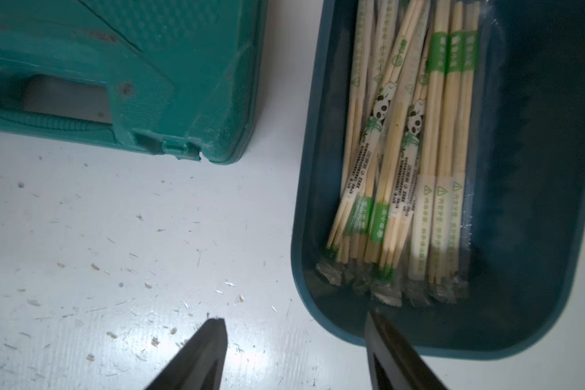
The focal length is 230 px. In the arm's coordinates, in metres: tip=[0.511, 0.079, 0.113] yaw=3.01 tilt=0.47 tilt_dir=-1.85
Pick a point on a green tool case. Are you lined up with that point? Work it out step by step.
Green tool case: at (167, 54)
Where the gripper would land: (283, 267)
Error right in the picture: about -0.067 m
Error up in the picture: about 0.124 m
Picture right, in the arm's axes = (cos(yaw), sin(yaw)) = (cos(3.01), sin(3.01)) = (-0.991, 0.131)
Picture up, in the arm's axes = (-sin(yaw), cos(yaw)) = (-0.131, -0.991)
Move = error right * picture right + error up * picture up = -0.067 * (-0.991, 0.131) + 0.124 * (-0.131, -0.991) = (0.050, -0.132) m
Goal = tip + move = (0.511, 0.079) + (0.050, -0.132) = (0.561, -0.053) m
Length of the move = sqrt(0.050^2 + (-0.132)^2) = 0.141 m
Lined up (within 0.02 m)? 0.141 >= 0.02, so no
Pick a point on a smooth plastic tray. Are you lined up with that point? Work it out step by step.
Smooth plastic tray: at (551, 38)
Where the gripper would land: (283, 267)
Error right in the picture: about 0.185 m
Error up in the picture: about 0.159 m
Picture right, in the arm's axes = (cos(yaw), sin(yaw)) = (cos(3.01), sin(3.01)) = (-0.991, 0.131)
Picture up, in the arm's axes = (-sin(yaw), cos(yaw)) = (-0.131, -0.991)
Move = error right * picture right + error up * picture up = 0.185 * (-0.991, 0.131) + 0.159 * (-0.131, -0.991) = (-0.204, -0.133) m
Goal = tip + move = (0.511, 0.079) + (-0.204, -0.133) = (0.307, -0.054) m
Length of the move = sqrt((-0.204)^2 + (-0.133)^2) = 0.244 m
Lined up (within 0.02 m)? 0.244 >= 0.02, so no
